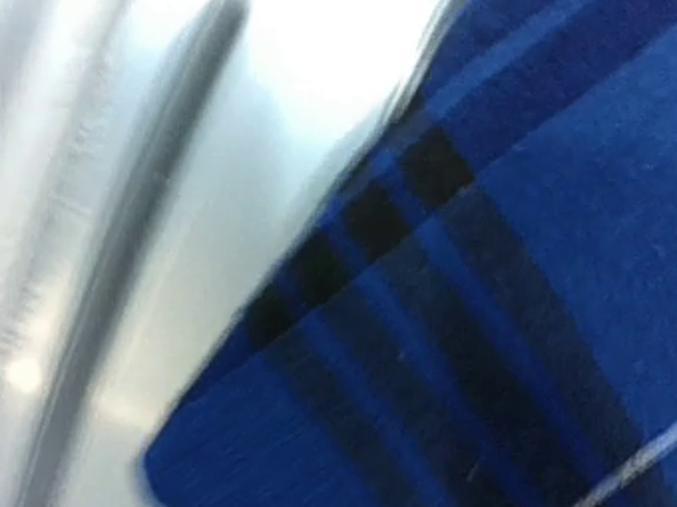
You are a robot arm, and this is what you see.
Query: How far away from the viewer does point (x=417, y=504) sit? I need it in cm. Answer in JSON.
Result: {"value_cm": 8.4}
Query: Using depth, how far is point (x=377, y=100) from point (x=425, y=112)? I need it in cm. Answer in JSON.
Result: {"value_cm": 0.7}
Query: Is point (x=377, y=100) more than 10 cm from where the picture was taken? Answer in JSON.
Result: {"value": false}
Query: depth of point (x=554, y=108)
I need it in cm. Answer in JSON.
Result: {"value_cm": 7.7}
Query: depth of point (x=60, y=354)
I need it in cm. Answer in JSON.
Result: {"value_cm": 9.3}
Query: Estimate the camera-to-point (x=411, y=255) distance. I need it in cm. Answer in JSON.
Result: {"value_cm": 8.2}
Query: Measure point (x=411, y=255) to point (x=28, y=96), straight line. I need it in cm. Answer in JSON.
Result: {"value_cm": 5.6}
